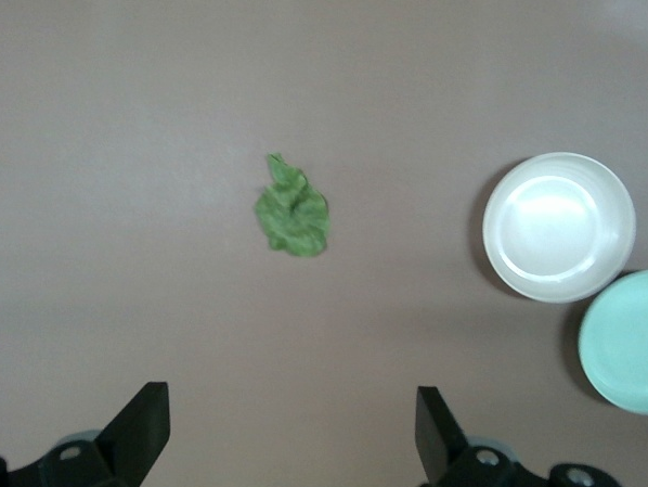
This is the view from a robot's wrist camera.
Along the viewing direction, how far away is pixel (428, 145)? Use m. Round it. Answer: 0.58 m
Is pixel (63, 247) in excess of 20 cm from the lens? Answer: Yes
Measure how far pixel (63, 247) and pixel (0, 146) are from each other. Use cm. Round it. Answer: 17 cm
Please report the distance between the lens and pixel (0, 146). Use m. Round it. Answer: 0.59 m
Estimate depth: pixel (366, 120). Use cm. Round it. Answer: 57 cm
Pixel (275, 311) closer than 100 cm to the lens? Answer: Yes
